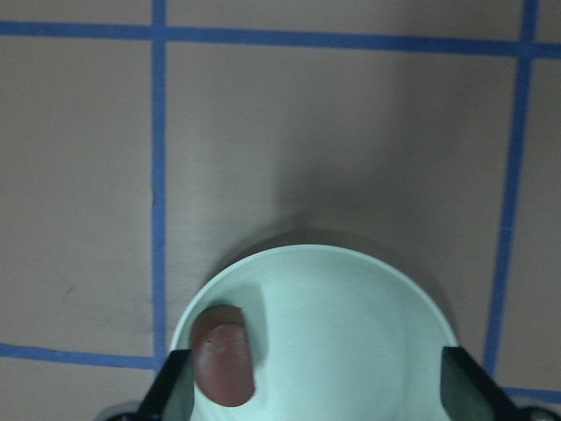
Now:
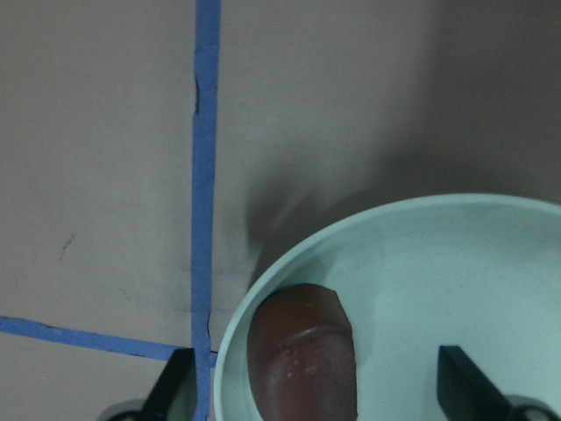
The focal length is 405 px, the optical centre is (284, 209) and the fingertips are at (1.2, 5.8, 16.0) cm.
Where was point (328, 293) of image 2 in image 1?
[235, 308]
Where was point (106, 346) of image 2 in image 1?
[93, 361]
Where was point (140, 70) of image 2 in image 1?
[118, 183]
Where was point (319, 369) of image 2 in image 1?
[226, 349]
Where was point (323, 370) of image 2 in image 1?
[228, 350]
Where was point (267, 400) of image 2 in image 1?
[197, 370]
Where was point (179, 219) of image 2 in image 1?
[143, 270]
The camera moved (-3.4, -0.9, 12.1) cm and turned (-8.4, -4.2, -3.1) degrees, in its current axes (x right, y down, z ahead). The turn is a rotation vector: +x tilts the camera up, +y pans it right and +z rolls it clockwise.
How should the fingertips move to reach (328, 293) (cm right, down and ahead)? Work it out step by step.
Same point in image 1: (235, 308)
Lens distortion: small
Corrected for the turn = (235, 308) rotated by (8.4, 4.2, 3.1) degrees = (262, 245)
Parallax in x = 262 − 328 = -66 px
Pixels from centre = 262 − 284 = -22 px
Depth = (focal length × move right − pixels from centre × move ahead) / parallax = (405 × (-3.4) − (-22) × 12.1) / (-66) = (-1377 − (-266.2)) / (-66) = -1110.8 / (-66) = 16.8 cm
Right of the camera = (x − centre x) × depth / focal length = (328 − 284) × 16.8 / 405 = 1.8 cm
Down from the camera = (y − centre y) × depth / focal length = (293 − 209) × 16.8 / 405 = 3.5 cm
From the fingertips = (right, down, depth) − fingertips = (1.8, 3.5, 16.8) − (1.2, 5.8, 16.0) = (0.6, -2.3, 0.8) cm
Between the fingers? no
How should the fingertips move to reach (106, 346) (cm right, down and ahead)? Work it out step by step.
Same point in image 1: (93, 361)
Lens distortion: small
Corrected for the turn = (93, 361) rotated by (8.4, 4.2, 3.1) degrees = (129, 284)
Parallax in y = 284 − 346 = -62 px
Pixels from centre = 284 − 209 = 75 px
Depth = (focal length × move down − pixels from centre × move ahead) / parallax = (405 × (-0.9) − 75 × 12.1) / (-62) = (-364.5 − 907.5) / (-62) = -1272 / (-62) = 20.5 cm
Right of the camera = (x − centre x) × depth / focal length = (106 − 284) × 20.5 / 405 = -9.0 cm
Down from the camera = (y − centre y) × depth / focal length = (346 − 209) × 20.5 / 405 = 6.9 cm
From the fingertips = (right, down, depth) − fingertips = (-9.0, 6.9, 20.5) − (1.2, 5.8, 16.0) = (-10.2, 1.1, 4.5) cm
Between the fingers? no
